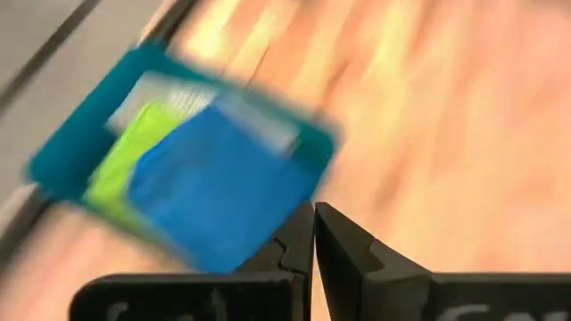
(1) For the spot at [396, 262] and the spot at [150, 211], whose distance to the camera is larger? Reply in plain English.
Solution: The spot at [150, 211] is more distant.
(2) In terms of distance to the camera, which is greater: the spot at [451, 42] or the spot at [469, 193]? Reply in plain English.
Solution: The spot at [451, 42], it's more distant.
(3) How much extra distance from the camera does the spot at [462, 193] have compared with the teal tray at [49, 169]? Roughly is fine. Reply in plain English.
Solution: 5 cm.
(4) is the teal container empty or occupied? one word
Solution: Occupied
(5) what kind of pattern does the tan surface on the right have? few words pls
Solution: streaky, wood-like grain
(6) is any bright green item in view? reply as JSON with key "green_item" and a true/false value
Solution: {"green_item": true}
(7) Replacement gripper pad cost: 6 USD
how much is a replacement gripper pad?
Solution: A replacement gripper pad costs 6 USD.
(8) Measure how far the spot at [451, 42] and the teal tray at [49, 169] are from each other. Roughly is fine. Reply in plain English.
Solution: Roughly 50 cm in a straight line.
